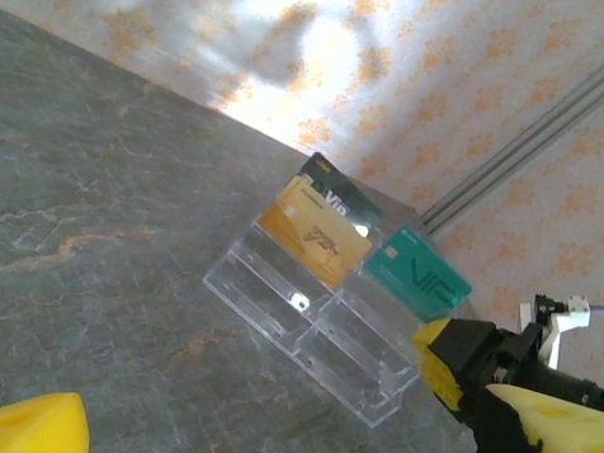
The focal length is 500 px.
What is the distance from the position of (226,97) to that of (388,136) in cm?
27.2

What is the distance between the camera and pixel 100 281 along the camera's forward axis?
0.336 metres

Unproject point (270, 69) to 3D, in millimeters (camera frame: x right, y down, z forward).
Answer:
(-39, -195, 619)

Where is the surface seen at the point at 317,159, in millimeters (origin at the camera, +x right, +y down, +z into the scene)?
(14, -59, 438)

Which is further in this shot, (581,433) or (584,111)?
(584,111)

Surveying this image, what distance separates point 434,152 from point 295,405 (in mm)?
563

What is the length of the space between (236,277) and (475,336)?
0.205 m

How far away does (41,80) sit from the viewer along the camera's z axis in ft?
1.410

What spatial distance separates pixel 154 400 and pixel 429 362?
0.781ft

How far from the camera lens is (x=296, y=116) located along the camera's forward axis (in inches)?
27.03

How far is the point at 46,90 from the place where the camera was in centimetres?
42.5

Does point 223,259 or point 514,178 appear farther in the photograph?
point 514,178

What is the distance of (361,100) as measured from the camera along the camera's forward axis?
27.68 inches

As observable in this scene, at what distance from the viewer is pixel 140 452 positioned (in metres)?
0.277

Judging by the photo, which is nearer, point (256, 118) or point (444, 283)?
point (444, 283)

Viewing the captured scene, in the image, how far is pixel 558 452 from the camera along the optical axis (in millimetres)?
67

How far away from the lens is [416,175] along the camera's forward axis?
33.99 inches

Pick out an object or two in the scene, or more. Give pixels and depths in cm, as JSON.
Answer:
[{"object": "black card", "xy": [338, 193], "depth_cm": 44.1}, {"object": "gold card", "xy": [315, 235], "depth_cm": 43.8}]
